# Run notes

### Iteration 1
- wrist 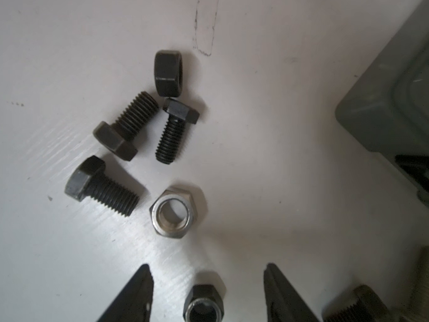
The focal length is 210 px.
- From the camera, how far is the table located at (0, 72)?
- 11.6 centimeters.
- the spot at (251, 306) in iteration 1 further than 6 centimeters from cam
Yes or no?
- Yes.
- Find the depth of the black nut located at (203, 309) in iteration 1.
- 12.1 centimeters.

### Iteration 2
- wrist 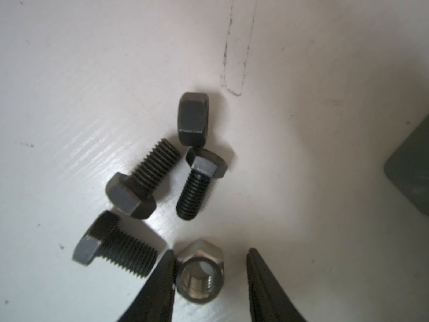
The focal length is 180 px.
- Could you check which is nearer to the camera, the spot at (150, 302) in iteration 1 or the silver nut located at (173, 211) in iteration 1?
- The spot at (150, 302) in iteration 1.

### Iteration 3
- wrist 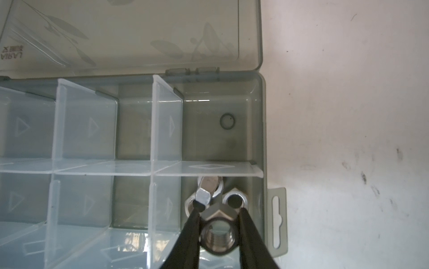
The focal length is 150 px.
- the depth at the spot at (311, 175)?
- 14.3 centimeters.
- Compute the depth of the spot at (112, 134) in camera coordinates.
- 15.2 centimeters.
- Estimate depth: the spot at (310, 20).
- 15.6 centimeters.

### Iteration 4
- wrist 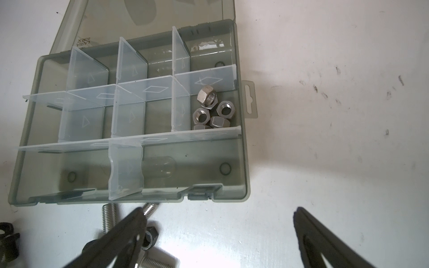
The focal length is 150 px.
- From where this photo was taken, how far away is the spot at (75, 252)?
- 21.2 centimeters.
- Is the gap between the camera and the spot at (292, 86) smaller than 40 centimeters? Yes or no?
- Yes.
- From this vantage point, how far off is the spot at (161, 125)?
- 22.3 centimeters.
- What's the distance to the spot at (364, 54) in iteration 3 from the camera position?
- 14.8 centimeters.
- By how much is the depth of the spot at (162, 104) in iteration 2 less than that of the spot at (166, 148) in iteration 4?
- 12.2 centimeters.
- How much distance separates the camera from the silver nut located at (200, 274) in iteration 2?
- 9.5 centimeters.
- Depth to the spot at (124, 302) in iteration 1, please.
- 7.1 centimeters.
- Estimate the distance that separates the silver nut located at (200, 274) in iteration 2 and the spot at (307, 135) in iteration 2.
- 8.9 centimeters.
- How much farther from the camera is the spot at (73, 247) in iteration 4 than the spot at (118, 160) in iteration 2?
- 11.9 centimeters.
